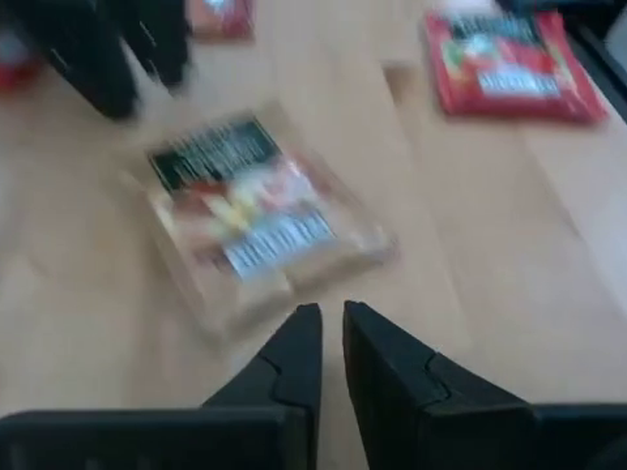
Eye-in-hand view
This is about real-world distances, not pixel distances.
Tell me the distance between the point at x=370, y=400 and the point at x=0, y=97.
That's roughly 18.4 cm.
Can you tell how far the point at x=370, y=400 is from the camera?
That's 8.2 cm.
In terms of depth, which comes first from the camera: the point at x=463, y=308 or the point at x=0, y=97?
The closer one is the point at x=463, y=308.
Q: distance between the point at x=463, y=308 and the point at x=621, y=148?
Somewhere around 10.3 cm.
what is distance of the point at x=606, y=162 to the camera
Maybe 16.2 cm.
